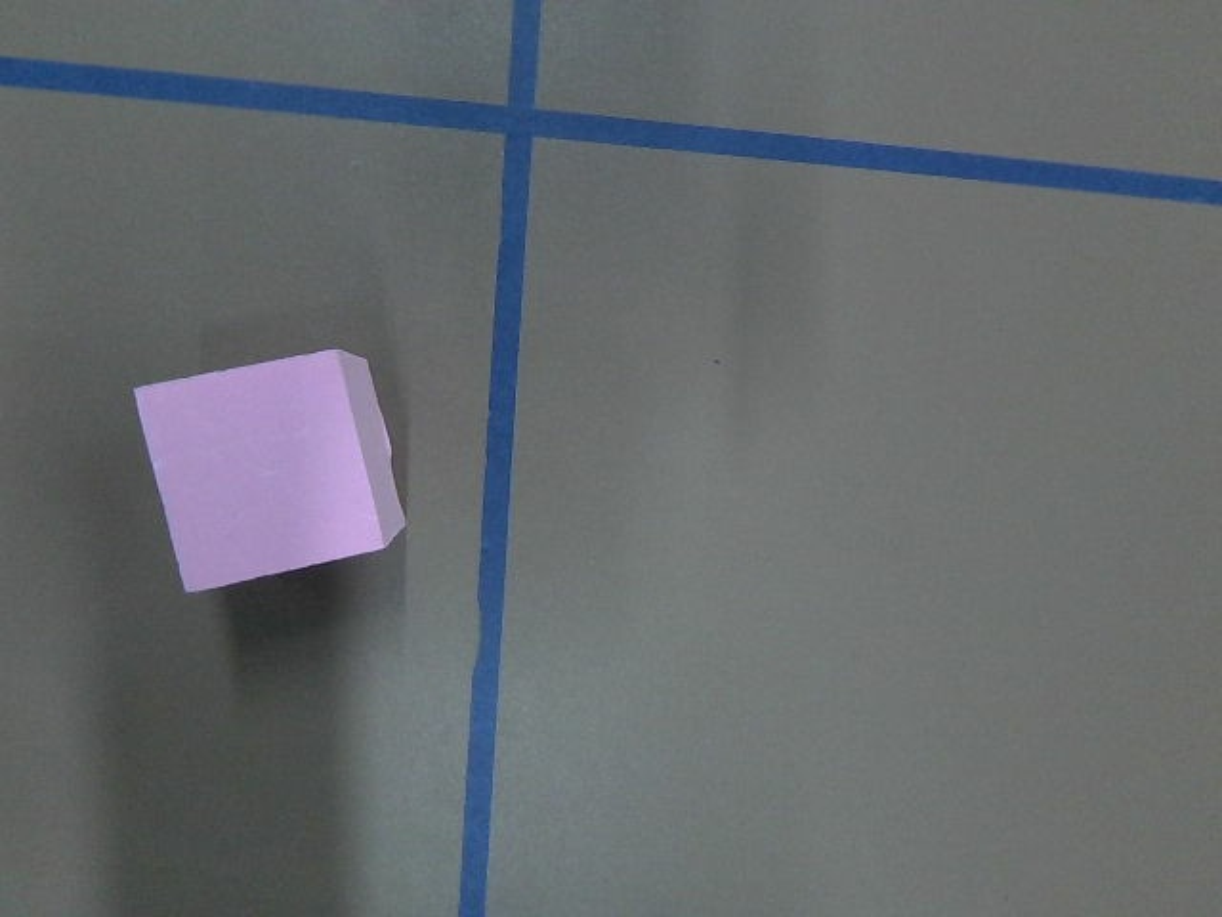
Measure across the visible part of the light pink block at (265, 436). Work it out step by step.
True size ≈ 6.3 cm
Edge pixels: (249, 365), (296, 570)
Size in the image = √((296 − 249)² + (570 − 365)²) = 210 px
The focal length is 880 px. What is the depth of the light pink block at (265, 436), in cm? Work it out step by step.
Distance from the camera = focal length × true size ÷ size in the image = 880 × 6.3 ÷ 210 = 26.4 cm
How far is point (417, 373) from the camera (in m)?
0.330
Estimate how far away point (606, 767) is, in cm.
34.7
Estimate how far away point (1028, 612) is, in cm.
36.5
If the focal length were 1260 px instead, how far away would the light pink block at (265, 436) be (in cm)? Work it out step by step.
Distance from the camera = focal length × true size ÷ size in the image = 1260 × 6.3 ÷ 210 = 37.8 cm
